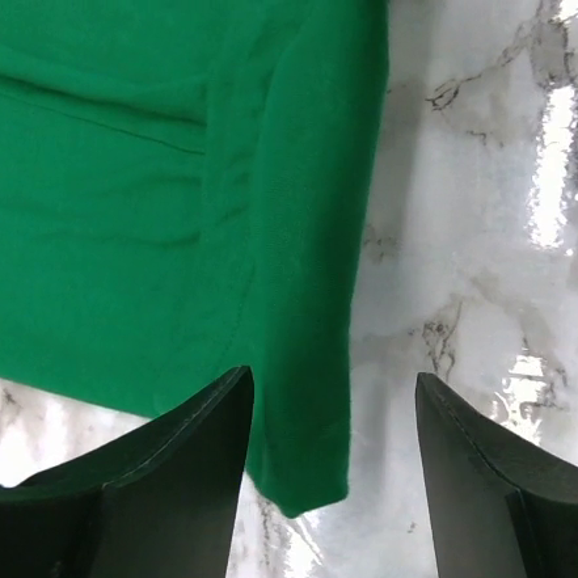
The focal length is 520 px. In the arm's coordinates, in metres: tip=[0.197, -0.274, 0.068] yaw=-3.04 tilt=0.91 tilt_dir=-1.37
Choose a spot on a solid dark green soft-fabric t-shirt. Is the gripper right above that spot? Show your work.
Solid dark green soft-fabric t-shirt: pixel (152, 164)
Going straight down, the gripper lands at: (336, 382)
Gap right in the picture ≈ -0.073 m
Gap up in the picture ≈ 0.079 m
Picture right, in the arm's axes = (cos(yaw), sin(yaw)) = (cos(-3.04), sin(-3.04)) = (-0.995, -0.101)
Picture up, in the arm's axes = (-sin(yaw), cos(yaw)) = (0.101, -0.995)
Move = gap right · picture right + gap up · picture up = -0.073 · (-0.995, -0.101) + 0.079 · (0.101, -0.995) = (0.081, -0.071) m
Goal = tip + move = (0.197, -0.274) + (0.081, -0.071) = (0.278, -0.345) m
Distance to move = √(0.081² + (-0.071)²) = 0.108 m
Lined up (within 0.02 m)? 0.108 ≥ 0.02, so no
